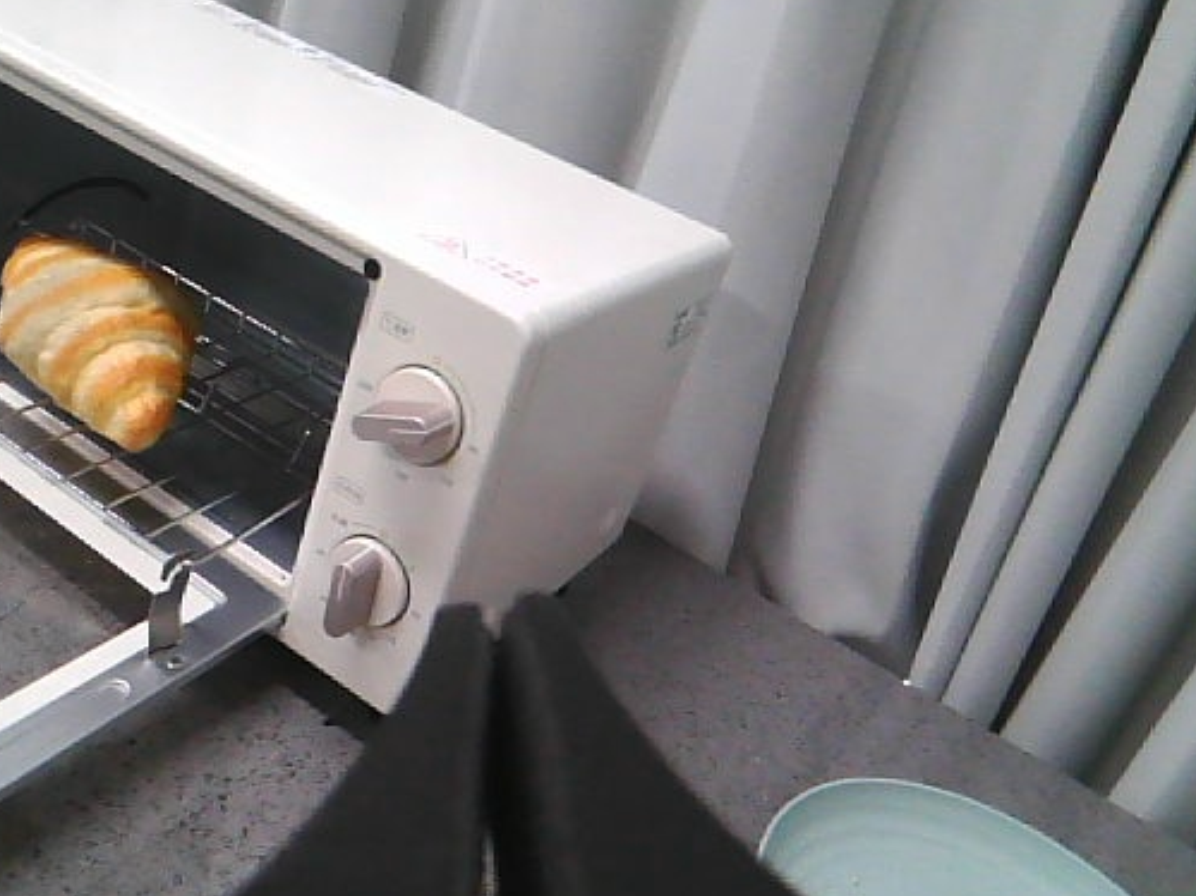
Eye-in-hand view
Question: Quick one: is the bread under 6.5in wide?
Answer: Yes

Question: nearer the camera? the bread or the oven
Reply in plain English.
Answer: The oven is nearer the lens.

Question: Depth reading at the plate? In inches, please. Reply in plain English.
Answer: About 20.0in.

